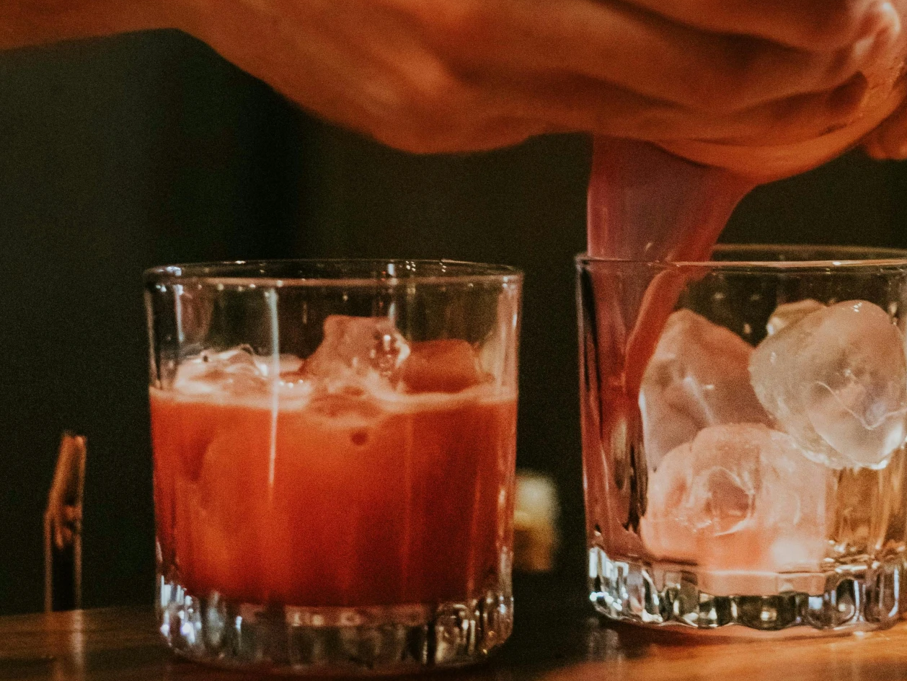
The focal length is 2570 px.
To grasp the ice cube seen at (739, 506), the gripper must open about 2 inches.
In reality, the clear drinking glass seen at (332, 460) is 3 inches wide.
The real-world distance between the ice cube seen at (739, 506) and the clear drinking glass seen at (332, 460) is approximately 4 inches.
